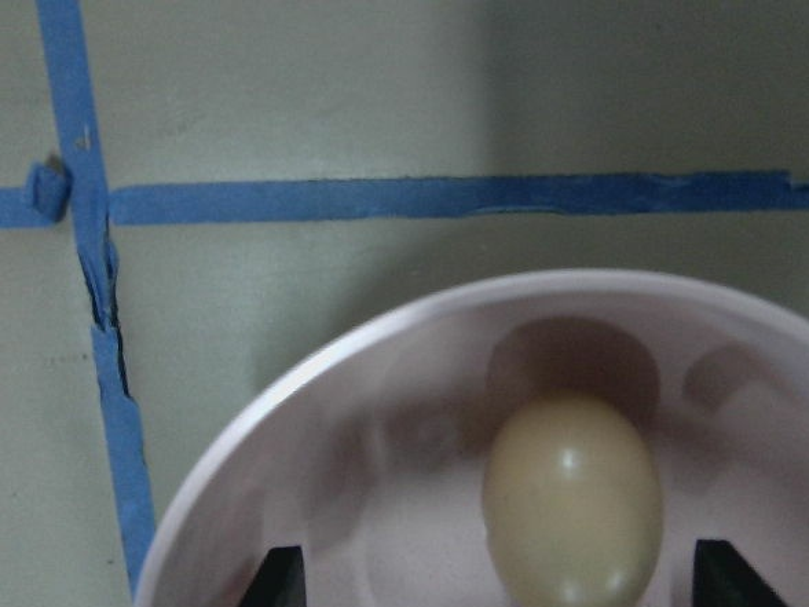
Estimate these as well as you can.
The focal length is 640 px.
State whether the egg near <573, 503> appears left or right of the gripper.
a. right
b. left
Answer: a
